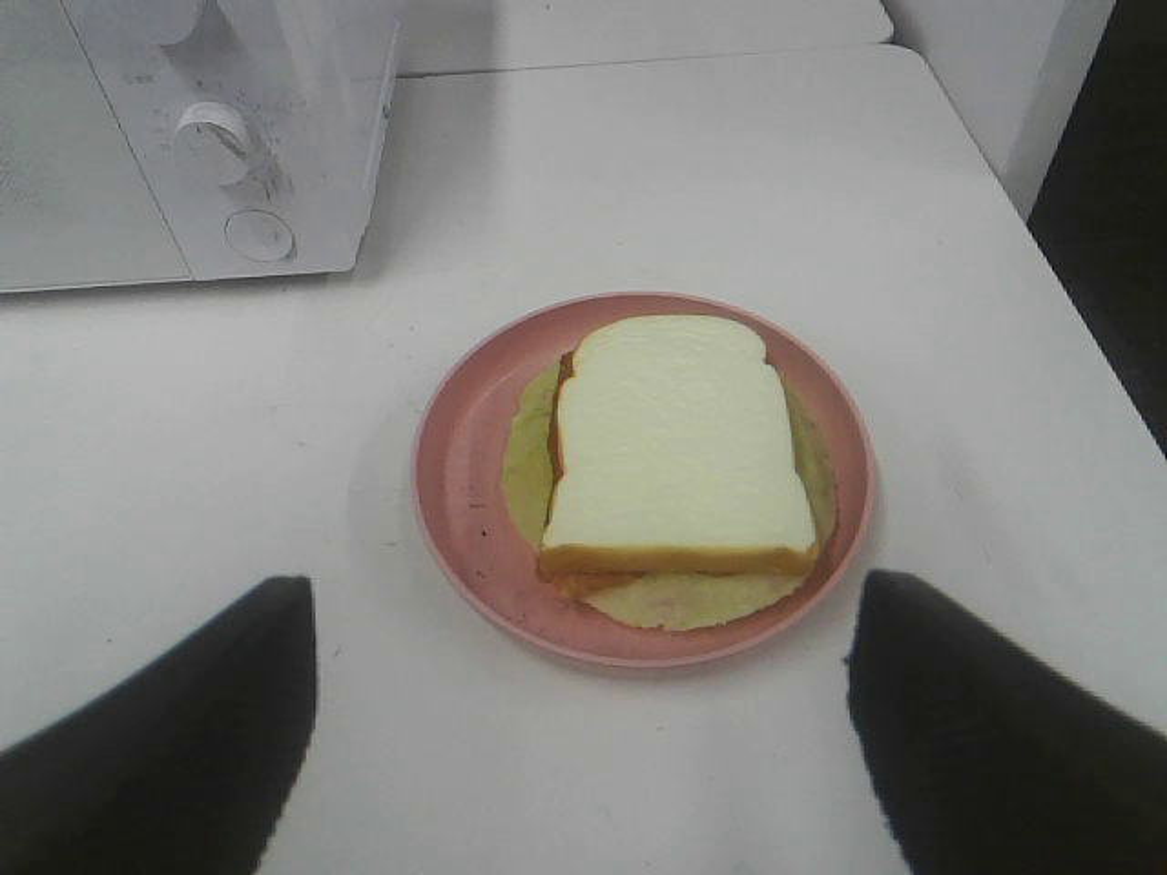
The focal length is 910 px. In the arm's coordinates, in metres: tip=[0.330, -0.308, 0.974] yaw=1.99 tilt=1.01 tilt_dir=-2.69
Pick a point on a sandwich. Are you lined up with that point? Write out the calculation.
Sandwich: at (679, 449)
Where the gripper would land if lowered straight down: below the image
Offset right in the image ≈ 0.038 m
Offset up in the image ≈ 0.170 m
Image right, in the arm's axes = (cos(yaw), sin(yaw)) = (cos(1.99), sin(1.99)) = (-0.407, 0.913)
Image up, in the arm's axes = (-sin(yaw), cos(yaw)) = (-0.913, -0.407)
Move = offset right × image right + offset up × image up = 0.038 × (-0.407, 0.913) + 0.170 × (-0.913, -0.407) = (-0.171, -0.034) m
Goal = tip + move = (0.330, -0.308) + (-0.171, -0.034) = (0.159, -0.342) m
Distance to move = √((-0.171)² + (-0.034)²) = 0.174 m
Lined up (within 0.02 m)? 0.174 ≥ 0.02, so no
